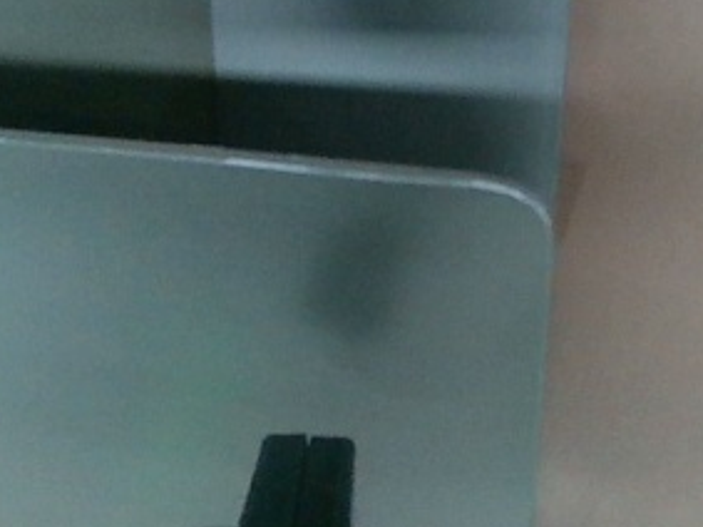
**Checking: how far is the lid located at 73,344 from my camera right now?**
20.8 centimeters

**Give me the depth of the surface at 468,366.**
19.0 centimeters

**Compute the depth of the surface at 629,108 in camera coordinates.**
22.0 centimeters

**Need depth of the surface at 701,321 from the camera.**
24.0 centimeters

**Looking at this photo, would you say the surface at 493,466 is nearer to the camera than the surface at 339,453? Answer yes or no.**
no

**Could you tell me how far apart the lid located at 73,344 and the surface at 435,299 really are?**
8.0 centimeters

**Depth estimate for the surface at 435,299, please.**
18.2 centimeters

